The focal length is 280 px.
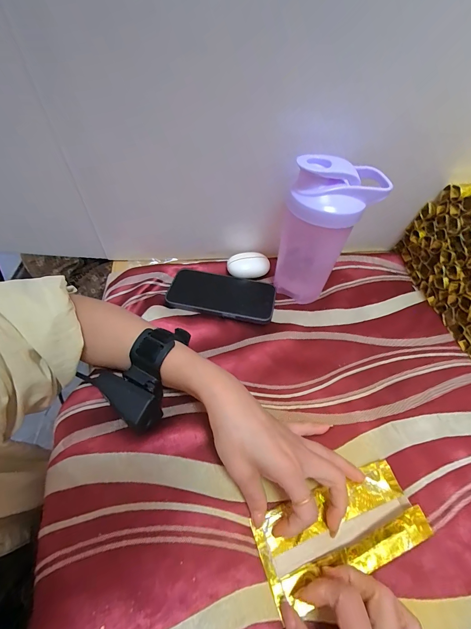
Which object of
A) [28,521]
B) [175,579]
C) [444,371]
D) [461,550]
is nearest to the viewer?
[175,579]

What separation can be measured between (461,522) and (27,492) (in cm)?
39.6

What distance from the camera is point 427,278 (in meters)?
0.433

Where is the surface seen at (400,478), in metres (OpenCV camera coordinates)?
(0.158, 0.156, 0.271)

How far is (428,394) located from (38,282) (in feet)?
1.466

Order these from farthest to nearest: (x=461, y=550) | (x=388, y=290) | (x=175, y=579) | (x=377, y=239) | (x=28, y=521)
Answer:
(x=377, y=239) → (x=388, y=290) → (x=28, y=521) → (x=461, y=550) → (x=175, y=579)

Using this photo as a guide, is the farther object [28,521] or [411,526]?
[28,521]

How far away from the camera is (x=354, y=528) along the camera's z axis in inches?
9.69

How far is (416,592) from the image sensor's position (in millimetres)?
223

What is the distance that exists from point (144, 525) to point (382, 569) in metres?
0.197

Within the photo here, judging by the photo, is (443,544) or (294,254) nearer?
(443,544)

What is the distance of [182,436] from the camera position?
28.5cm

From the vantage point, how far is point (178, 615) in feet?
0.678

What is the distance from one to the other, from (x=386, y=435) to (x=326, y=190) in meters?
0.261

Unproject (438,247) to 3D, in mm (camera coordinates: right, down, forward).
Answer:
(290, -96, 407)

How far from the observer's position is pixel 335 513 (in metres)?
0.241

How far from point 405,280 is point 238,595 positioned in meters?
0.449

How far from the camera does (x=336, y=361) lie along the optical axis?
0.350 m

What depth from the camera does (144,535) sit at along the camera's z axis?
0.233 meters

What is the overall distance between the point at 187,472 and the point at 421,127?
55.5 cm

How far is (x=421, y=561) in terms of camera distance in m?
0.234

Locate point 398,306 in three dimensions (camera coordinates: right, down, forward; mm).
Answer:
(241, -12, 421)
